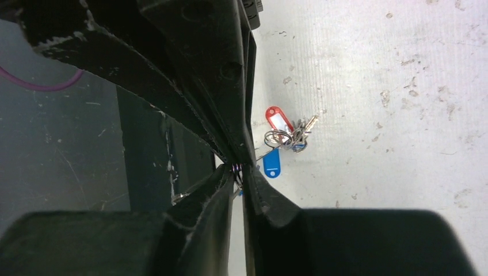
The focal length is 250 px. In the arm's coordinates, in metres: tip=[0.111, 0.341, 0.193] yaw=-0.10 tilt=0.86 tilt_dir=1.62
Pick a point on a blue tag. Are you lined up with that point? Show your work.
Blue tag: pixel (271, 166)
Where the gripper would land if lowered straight down: (263, 147)
Offset right in the picture ≈ 0.011 m
Offset up in the picture ≈ -0.025 m
Picture right, in the arm's axes = (cos(yaw), sin(yaw)) = (cos(-0.10), sin(-0.10)) = (0.995, -0.100)
Picture up, in the arm's axes = (-sin(yaw), cos(yaw)) = (0.100, 0.995)
Move = offset right × picture right + offset up × picture up = 0.011 × (0.995, -0.100) + (-0.025) × (0.100, 0.995) = (0.008, -0.026) m
Goal = tip + move = (0.111, 0.341) + (0.008, -0.026) = (0.119, 0.315) m
Distance to move = √(0.008² + (-0.026)²) = 0.027 m
Lined up (within 0.02 m)? 0.027 ≥ 0.02, so no
